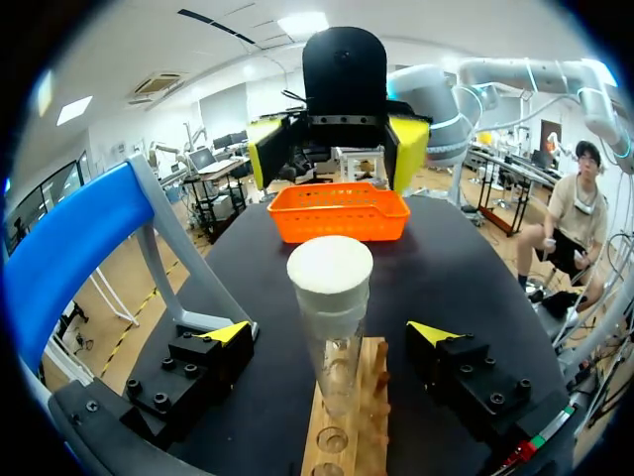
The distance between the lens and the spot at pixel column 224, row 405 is 0.2 metres.
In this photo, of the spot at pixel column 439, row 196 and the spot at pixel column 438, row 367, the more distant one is the spot at pixel column 439, row 196.
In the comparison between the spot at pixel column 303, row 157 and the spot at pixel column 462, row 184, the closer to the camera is the spot at pixel column 303, row 157.
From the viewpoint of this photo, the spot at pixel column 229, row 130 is 4.6 metres away.
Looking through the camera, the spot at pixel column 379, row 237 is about 0.4 metres away.
